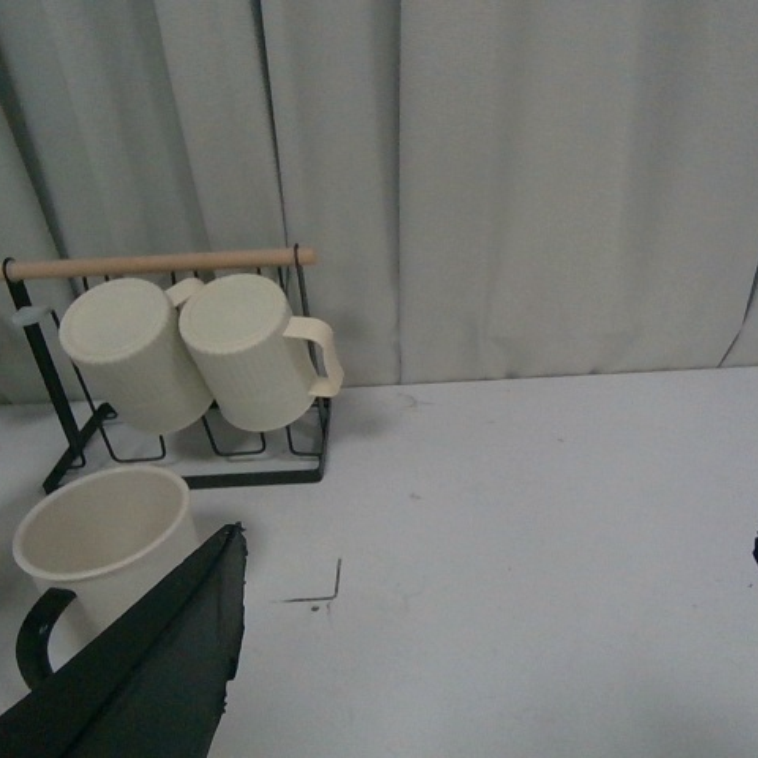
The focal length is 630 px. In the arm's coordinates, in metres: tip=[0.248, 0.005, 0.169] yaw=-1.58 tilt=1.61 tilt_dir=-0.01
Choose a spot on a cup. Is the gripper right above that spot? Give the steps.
Cup: pixel (101, 529)
Where the gripper would land: below the image
Error right in the image ≈ -0.226 m
Error up in the image ≈ 0.238 m
Image right, in the arm's axes = (cos(yaw), sin(yaw)) = (cos(-1.58), sin(-1.58)) = (-0.009, -1.000)
Image up, in the arm's axes = (-sin(yaw), cos(yaw)) = (1.000, -0.009)
Move = error right × image right + error up × image up = -0.226 × (-0.009, -1.000) + 0.238 × (1.000, -0.009) = (0.240, 0.224) m
New position = tip + move = (0.248, 0.005) + (0.240, 0.224) = (0.488, 0.229) m
Length of the move = √(0.240² + 0.224²) = 0.328 m
Lined up (within 0.02 m)? 0.328 ≥ 0.02, so no
